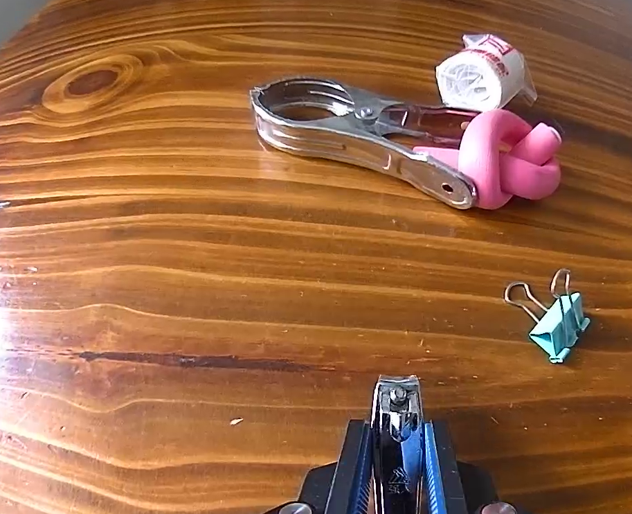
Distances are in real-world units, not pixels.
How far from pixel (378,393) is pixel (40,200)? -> Roughly 8 in
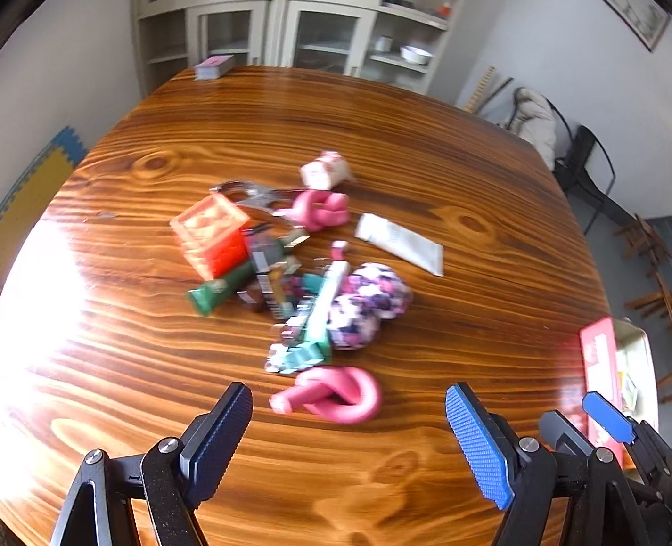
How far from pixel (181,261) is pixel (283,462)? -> Roughly 8 in
